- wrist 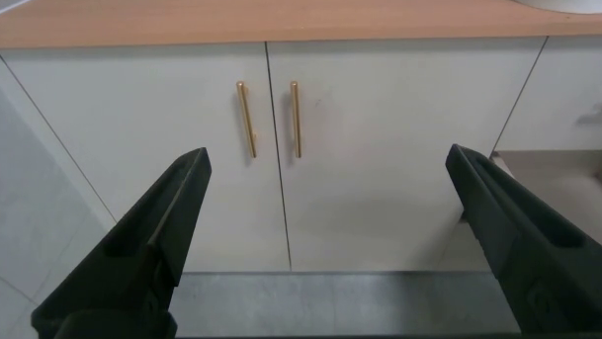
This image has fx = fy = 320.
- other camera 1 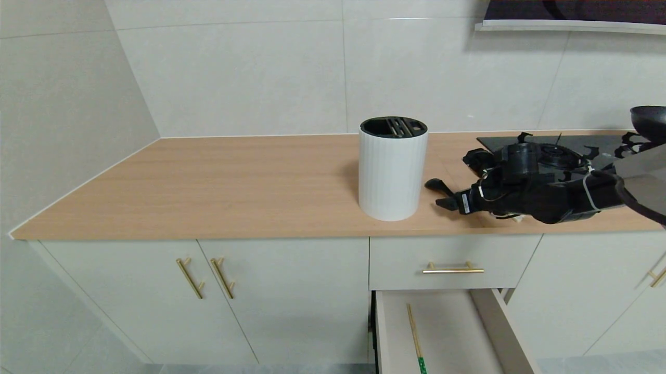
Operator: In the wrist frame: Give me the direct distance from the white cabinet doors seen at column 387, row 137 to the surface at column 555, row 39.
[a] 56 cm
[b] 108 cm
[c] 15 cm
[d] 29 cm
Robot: d
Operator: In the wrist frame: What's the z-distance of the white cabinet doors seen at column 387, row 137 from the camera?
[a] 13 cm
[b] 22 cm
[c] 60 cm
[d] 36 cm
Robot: c
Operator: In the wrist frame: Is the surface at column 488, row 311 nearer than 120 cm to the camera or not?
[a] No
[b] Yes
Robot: b
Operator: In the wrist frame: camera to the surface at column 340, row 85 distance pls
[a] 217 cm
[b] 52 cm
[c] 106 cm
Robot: b
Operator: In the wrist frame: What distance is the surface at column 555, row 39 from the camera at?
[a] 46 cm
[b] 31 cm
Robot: a
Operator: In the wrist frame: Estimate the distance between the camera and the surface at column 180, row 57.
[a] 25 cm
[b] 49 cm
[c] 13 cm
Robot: b
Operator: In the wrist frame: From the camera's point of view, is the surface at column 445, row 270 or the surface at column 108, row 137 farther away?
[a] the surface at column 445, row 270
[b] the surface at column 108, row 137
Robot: a
